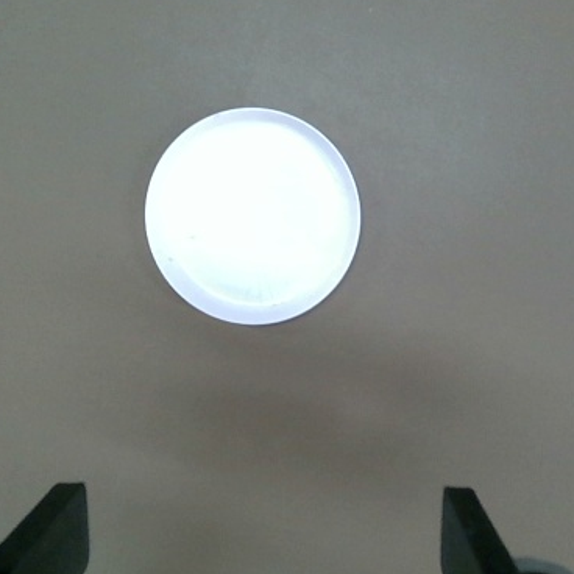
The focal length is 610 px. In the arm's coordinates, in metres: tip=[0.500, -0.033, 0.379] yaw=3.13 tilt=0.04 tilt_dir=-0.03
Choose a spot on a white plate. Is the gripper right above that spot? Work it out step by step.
White plate: at (251, 197)
Where the gripper would land: (308, 300)
Offset right in the image ≈ -0.049 m
Offset up in the image ≈ 0.091 m
Image right, in the arm's axes = (cos(yaw), sin(yaw)) = (cos(3.13), sin(3.13)) = (-1.000, 0.012)
Image up, in the arm's axes = (-sin(yaw), cos(yaw)) = (-0.012, -1.000)
Move = offset right × image right + offset up × image up = -0.049 × (-1.000, 0.012) + 0.091 × (-0.012, -1.000) = (0.048, -0.092) m
Target = tip + move = (0.500, -0.033) + (0.048, -0.092) = (0.548, -0.125) m
Distance to move = √(0.048² + (-0.092)²) = 0.104 m
Lined up (within 0.02 m)? 0.104 ≥ 0.02, so no
